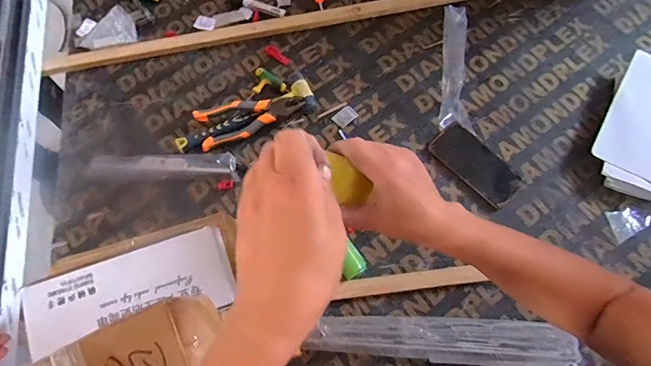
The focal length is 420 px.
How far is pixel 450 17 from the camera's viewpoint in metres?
0.694

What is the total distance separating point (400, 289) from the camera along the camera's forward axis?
65.7 centimetres

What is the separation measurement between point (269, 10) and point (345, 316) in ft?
1.972

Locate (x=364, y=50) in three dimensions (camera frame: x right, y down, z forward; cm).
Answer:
(7.7, -25.8, 81.2)

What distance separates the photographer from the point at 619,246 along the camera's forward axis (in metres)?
0.676

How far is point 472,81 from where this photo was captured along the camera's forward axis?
2.569 ft

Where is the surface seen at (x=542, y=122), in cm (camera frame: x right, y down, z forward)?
(39.4, -10.9, 75.4)

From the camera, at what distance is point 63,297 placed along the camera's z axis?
1.506ft

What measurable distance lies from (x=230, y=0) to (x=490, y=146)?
1.927ft

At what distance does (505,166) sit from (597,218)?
168 millimetres

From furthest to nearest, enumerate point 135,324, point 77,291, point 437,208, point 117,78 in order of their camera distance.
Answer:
point 117,78 > point 77,291 > point 437,208 > point 135,324

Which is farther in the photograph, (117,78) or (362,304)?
(117,78)

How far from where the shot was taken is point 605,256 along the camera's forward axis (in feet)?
2.207

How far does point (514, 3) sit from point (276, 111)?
1.718 ft

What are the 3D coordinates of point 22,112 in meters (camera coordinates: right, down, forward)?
(-0.535, -0.124, 0.733)

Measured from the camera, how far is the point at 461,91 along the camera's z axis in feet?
2.502

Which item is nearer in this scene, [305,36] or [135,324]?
[135,324]

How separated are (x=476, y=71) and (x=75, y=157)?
76.0 cm

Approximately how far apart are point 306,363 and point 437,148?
1.386ft

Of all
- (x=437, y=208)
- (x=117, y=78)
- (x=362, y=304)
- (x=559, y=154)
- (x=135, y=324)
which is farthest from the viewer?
(x=117, y=78)

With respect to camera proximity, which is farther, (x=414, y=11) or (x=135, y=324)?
(x=414, y=11)

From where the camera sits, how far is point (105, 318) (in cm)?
45.6

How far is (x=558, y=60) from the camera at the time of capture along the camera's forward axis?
794mm
